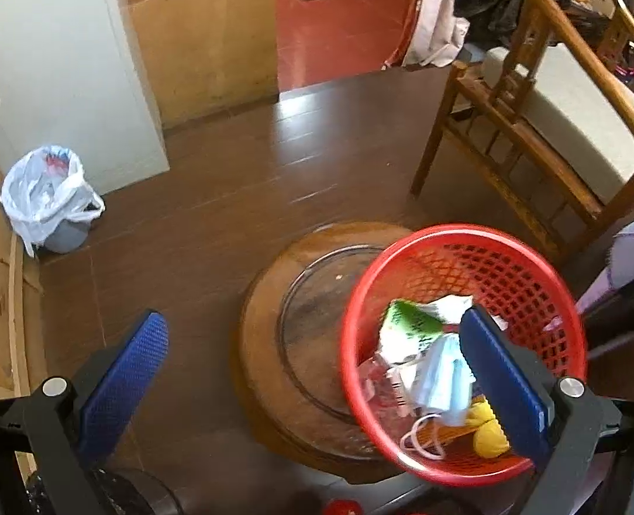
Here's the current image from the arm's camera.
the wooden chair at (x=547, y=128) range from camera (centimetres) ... 55.7
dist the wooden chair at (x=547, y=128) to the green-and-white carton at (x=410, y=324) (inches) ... 20.2
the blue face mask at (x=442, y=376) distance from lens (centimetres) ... 25.5
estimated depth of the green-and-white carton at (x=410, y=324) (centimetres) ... 33.6
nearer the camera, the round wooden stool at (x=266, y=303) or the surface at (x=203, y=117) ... round wooden stool at (x=266, y=303)
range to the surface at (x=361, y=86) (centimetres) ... 140.0
